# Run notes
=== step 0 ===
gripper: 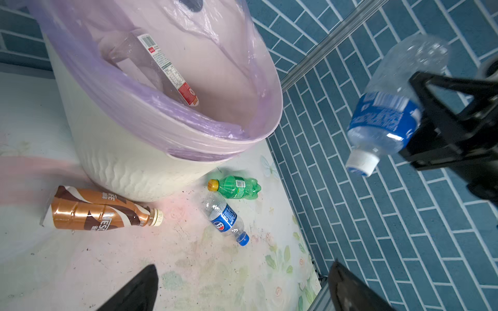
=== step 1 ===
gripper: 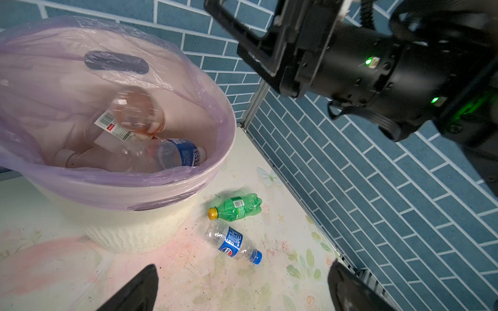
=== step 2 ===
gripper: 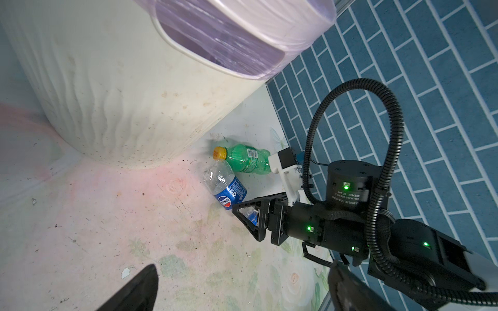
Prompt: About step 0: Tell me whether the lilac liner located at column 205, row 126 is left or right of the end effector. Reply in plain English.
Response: My answer: left.

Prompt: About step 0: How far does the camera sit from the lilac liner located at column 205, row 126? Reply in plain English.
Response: The camera is 13.9 cm from the lilac liner located at column 205, row 126.

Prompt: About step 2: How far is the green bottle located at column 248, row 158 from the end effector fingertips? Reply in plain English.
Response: Approximately 30.4 cm.

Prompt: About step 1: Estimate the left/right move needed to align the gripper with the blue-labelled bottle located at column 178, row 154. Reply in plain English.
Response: Something like 10.2 cm left.

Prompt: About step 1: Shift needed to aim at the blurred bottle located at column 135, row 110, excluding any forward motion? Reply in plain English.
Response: You'd go 19.4 cm left and 3.5 cm up.

